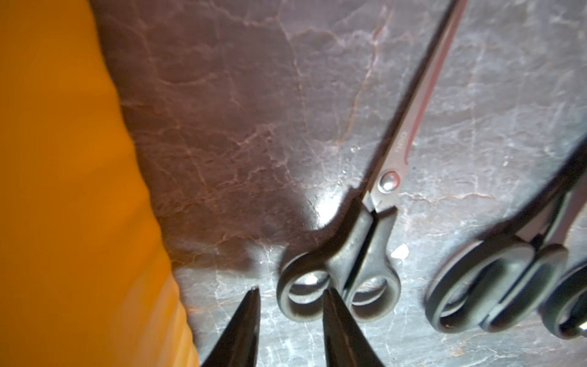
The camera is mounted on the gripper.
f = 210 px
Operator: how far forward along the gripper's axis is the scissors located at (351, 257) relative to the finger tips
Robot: The scissors located at (351, 257): 0.8 centimetres.
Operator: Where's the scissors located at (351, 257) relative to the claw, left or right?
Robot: Hmm, right.
